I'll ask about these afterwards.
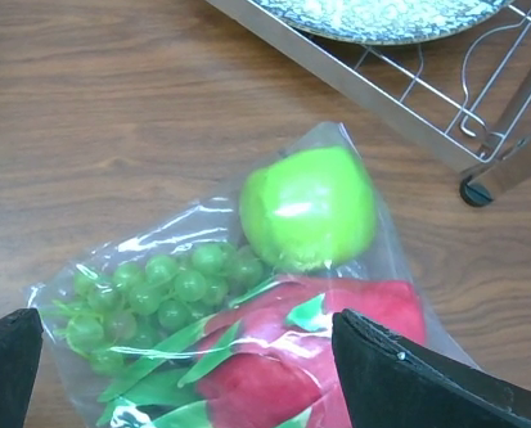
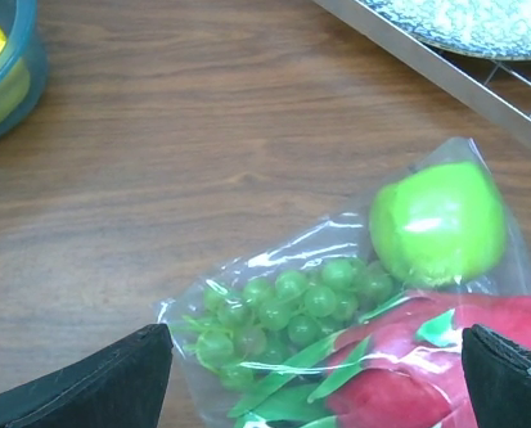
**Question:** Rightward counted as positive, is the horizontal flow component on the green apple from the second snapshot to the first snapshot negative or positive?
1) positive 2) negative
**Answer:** 2

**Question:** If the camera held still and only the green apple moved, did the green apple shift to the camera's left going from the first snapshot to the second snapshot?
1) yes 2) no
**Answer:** 2

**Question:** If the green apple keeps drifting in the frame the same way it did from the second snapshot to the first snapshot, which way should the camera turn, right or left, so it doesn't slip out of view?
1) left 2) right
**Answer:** 1

